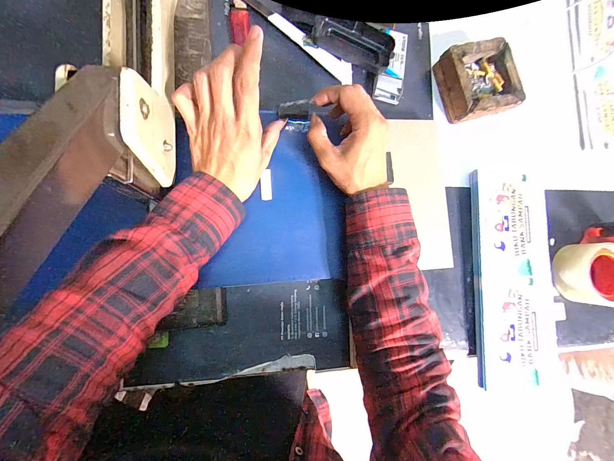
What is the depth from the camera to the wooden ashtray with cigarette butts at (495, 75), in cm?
39.3
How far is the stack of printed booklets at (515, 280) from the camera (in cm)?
38.6
